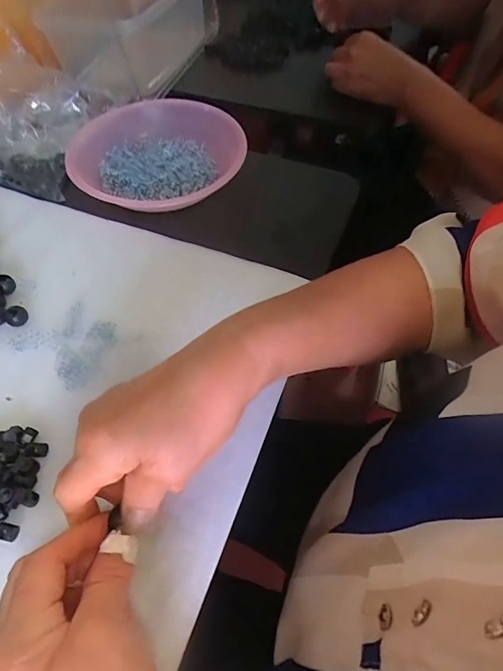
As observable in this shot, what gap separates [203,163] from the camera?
0.47m

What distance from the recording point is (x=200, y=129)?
1.600 ft

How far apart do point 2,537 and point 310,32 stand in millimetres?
763

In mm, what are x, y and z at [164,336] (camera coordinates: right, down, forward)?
(-72, 1, 335)

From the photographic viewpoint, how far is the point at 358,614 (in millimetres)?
245

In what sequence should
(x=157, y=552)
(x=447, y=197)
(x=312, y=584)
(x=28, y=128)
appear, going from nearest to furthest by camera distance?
(x=157, y=552) → (x=312, y=584) → (x=28, y=128) → (x=447, y=197)

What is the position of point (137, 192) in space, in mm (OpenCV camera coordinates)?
(-124, -155, 442)

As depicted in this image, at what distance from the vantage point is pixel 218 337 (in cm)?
22.9

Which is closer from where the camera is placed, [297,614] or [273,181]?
[297,614]

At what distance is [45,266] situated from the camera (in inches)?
15.33

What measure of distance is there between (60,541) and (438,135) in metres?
0.65

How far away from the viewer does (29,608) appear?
18.4 cm

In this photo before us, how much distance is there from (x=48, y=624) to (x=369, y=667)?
0.16 meters

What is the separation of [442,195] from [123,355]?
0.58 meters

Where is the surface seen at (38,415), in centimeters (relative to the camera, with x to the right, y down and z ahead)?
(-15.8, 5.9, 30.2)

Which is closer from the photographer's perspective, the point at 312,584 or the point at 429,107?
the point at 312,584

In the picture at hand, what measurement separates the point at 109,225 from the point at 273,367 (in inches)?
10.95

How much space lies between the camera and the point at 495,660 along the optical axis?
156 millimetres

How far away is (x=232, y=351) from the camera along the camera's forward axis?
8.61 inches

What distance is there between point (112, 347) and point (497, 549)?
0.929 feet

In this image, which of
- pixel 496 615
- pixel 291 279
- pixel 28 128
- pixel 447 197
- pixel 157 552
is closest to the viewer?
pixel 496 615

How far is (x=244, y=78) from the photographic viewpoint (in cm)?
71.4

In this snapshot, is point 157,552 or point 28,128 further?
point 28,128
